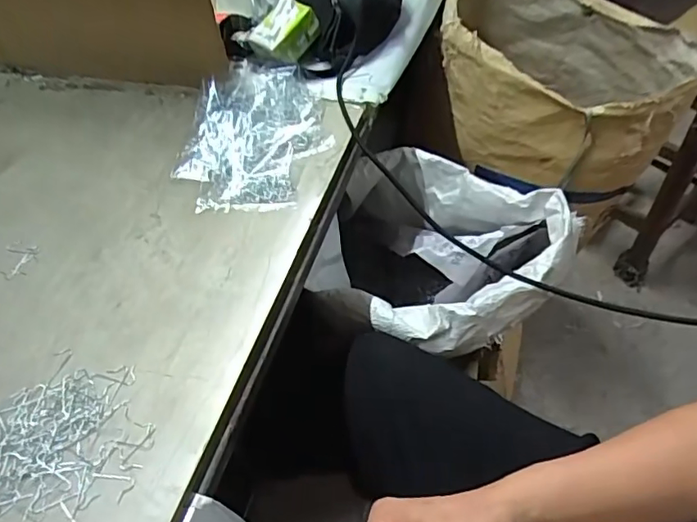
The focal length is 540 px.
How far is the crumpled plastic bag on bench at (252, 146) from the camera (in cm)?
56.4
